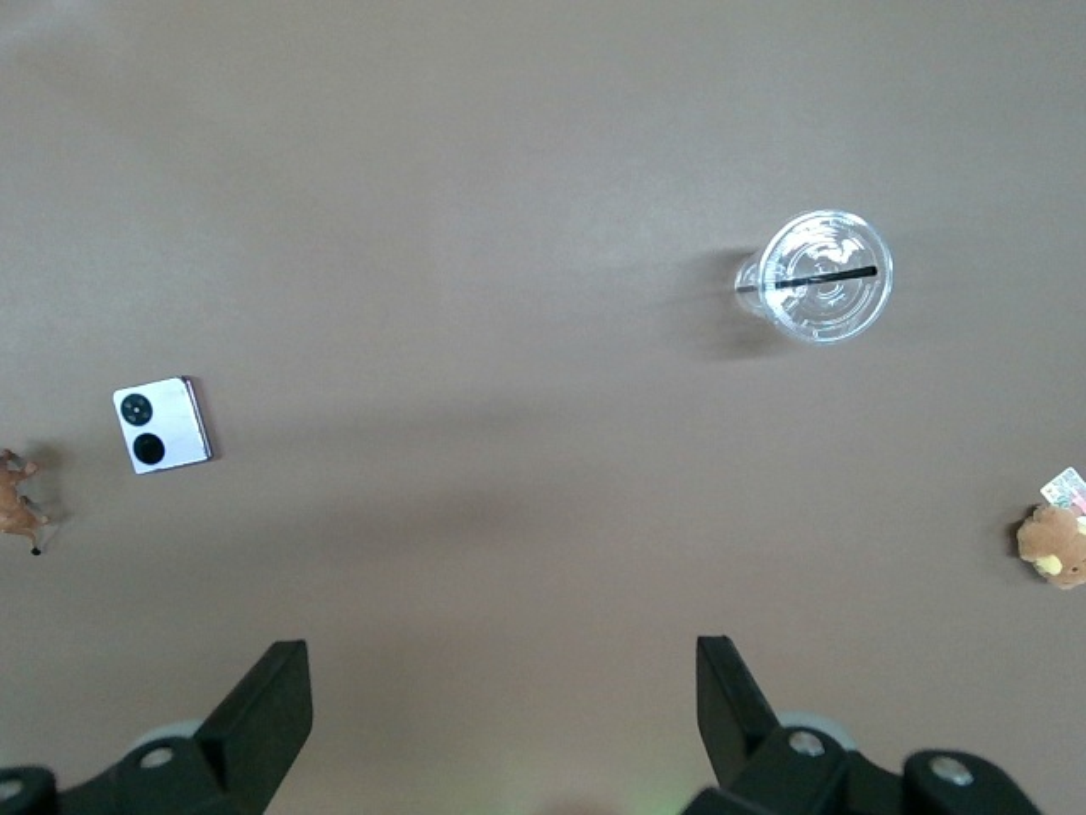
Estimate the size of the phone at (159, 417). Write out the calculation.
Real size ≈ 8.5 cm
Edges: (150, 384), (174, 467)
Apparent size = √((174 − 150)² + (467 − 384)²) = 86 px
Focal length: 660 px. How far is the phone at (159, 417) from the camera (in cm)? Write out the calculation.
Depth = focal length × real size / apparent size = 660 × 8.5 / 86 = 65.2 cm
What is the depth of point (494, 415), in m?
0.65
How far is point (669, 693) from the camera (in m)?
0.69
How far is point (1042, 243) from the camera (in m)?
0.60
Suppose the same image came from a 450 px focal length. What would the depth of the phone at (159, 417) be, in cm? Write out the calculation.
Depth = focal length × real size / apparent size = 450 × 8.5 / 86 = 44.5 cm
